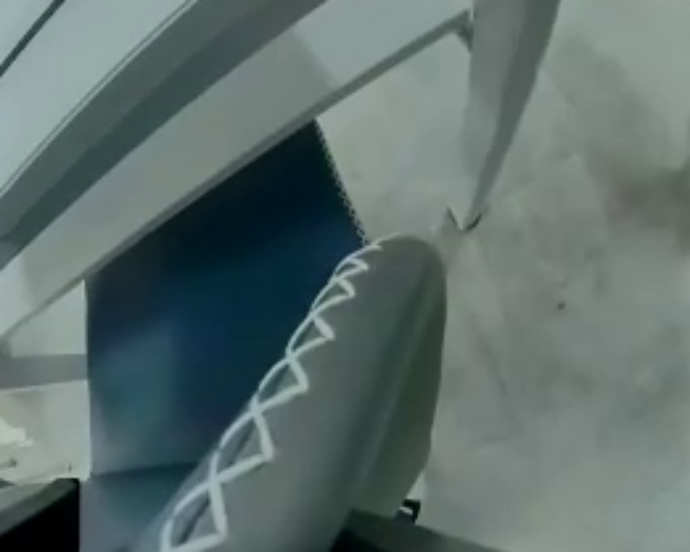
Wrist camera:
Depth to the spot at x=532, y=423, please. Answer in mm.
767

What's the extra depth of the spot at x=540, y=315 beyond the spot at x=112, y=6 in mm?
686

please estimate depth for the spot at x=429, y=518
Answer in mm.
780

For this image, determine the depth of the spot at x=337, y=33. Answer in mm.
301

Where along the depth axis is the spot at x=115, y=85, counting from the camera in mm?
104

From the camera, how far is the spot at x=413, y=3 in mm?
291

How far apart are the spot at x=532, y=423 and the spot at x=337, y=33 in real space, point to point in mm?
746

